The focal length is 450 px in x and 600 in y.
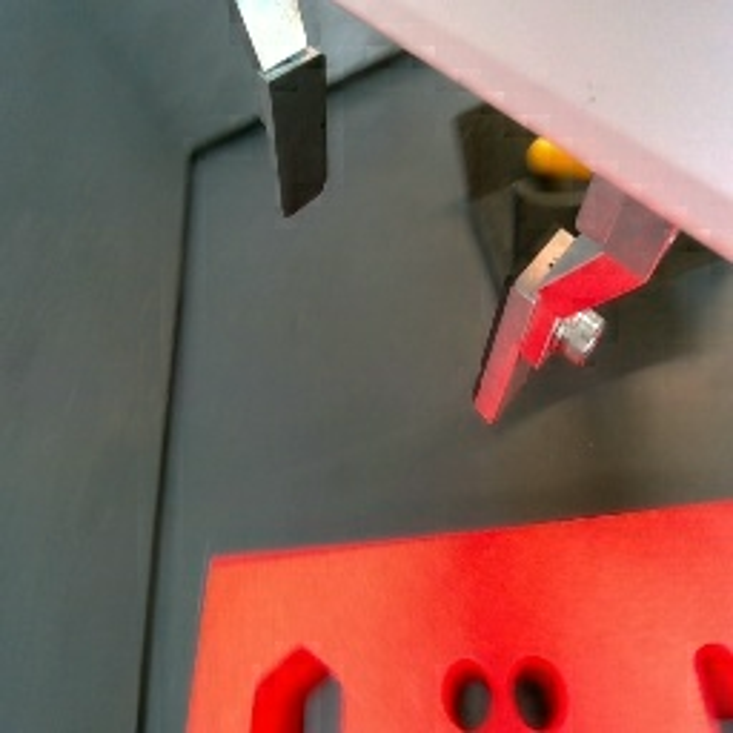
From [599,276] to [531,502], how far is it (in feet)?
0.42

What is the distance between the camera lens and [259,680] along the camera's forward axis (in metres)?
0.16

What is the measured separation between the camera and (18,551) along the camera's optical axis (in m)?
0.20

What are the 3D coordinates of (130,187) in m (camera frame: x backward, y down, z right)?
(-0.332, -0.102, -0.170)

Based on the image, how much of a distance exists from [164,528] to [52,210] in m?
0.17

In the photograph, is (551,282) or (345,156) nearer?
(551,282)

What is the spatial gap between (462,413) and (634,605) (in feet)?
0.35

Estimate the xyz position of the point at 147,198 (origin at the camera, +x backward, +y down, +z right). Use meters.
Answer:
(-0.337, -0.097, -0.159)

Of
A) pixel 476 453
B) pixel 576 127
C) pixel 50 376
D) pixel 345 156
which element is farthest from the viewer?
pixel 345 156

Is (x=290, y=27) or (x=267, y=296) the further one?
(x=267, y=296)

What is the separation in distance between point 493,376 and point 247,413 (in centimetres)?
18.0

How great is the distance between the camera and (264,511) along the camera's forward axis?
239mm

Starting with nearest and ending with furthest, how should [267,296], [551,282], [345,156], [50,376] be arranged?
1. [551,282]
2. [50,376]
3. [267,296]
4. [345,156]

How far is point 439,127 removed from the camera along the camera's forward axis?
12.83 inches

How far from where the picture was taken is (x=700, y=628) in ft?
0.42

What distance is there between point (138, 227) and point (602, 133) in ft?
1.07

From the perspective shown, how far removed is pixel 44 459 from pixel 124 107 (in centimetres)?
24.0

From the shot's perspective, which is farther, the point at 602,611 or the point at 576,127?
the point at 602,611

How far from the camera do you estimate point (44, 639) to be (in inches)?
7.74

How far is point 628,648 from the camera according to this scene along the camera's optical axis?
0.432 feet

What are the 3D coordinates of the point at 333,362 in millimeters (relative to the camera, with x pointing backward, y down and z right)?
(-267, -3, -14)

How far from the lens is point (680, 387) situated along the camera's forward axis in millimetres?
207

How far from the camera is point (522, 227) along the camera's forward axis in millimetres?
190
